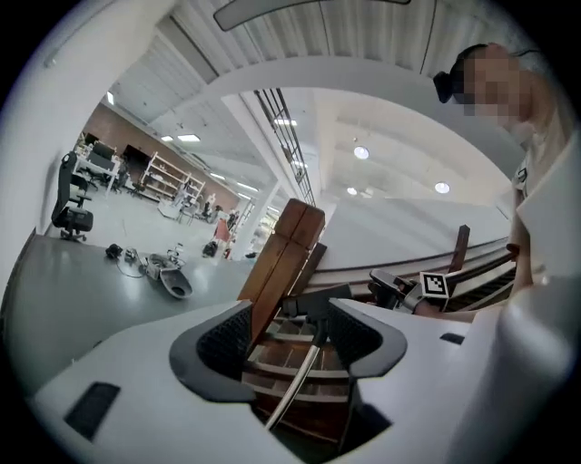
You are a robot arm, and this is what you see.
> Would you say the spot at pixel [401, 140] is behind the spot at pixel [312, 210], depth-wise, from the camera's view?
Yes
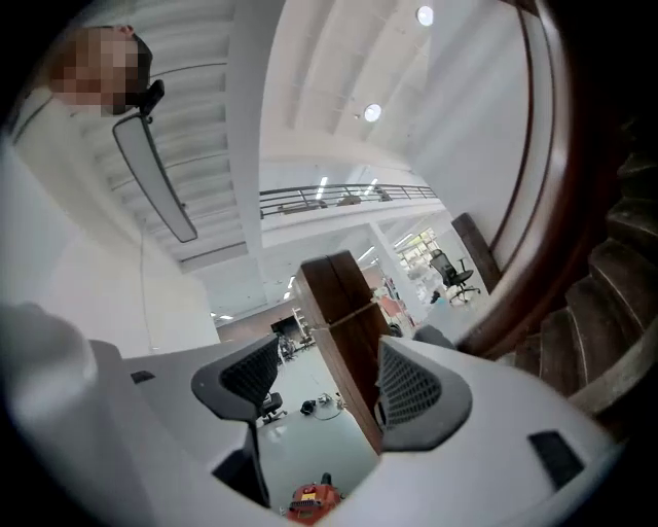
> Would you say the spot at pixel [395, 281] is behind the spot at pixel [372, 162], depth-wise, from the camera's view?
No
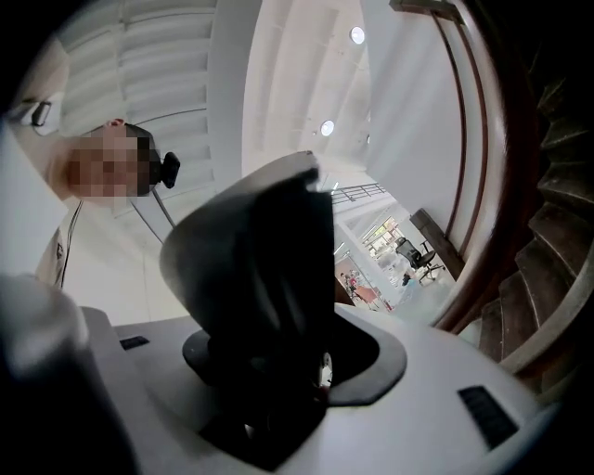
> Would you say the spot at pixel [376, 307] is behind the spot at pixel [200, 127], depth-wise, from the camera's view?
Yes
